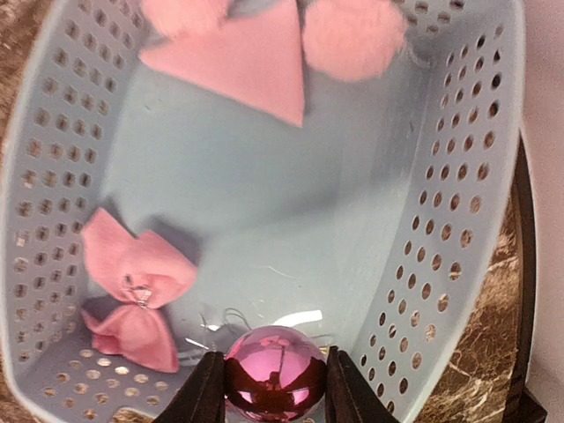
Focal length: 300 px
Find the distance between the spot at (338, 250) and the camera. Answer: 18.2 centimeters
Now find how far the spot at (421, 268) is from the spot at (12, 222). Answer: 20.9 centimeters
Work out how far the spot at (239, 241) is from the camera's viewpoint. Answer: 18.1 centimeters
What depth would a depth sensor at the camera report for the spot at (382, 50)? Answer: 13.8 centimeters
